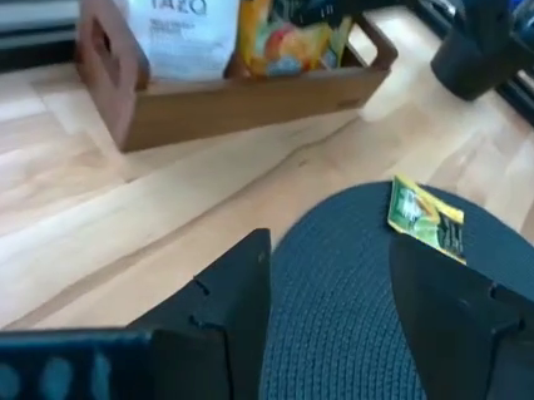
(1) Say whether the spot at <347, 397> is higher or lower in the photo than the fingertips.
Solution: The spot at <347, 397> is lower in the photo.
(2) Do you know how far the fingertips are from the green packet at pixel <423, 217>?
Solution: Around 23.9 cm, I'd say.
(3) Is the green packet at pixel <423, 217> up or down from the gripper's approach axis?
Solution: It's down.
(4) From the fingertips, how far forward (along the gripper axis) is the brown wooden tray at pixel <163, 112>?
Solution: About 13.6 cm.
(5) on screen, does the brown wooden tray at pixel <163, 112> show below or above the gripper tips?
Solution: The brown wooden tray at pixel <163, 112> appears above the gripper tips in the 2D image.
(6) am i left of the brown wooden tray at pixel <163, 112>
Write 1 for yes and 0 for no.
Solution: 0
